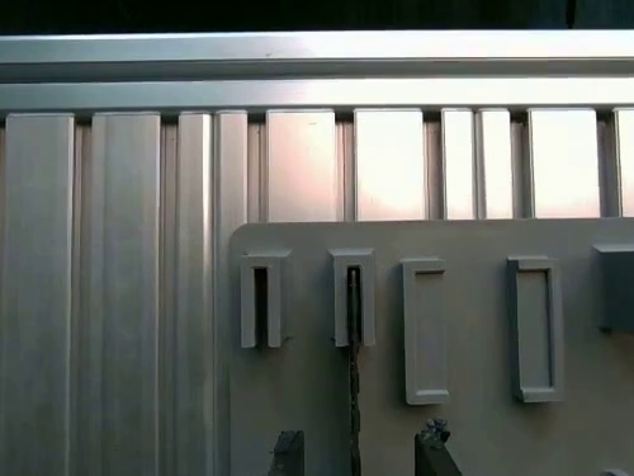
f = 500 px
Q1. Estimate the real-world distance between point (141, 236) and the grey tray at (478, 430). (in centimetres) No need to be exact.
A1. around 17 centimetres

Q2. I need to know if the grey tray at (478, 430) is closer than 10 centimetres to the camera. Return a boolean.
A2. false

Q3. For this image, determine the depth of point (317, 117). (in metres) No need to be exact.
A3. around 0.23 metres

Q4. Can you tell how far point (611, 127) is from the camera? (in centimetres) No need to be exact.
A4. around 23 centimetres

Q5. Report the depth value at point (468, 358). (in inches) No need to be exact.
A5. around 8 inches

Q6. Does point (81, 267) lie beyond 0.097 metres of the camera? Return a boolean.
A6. true

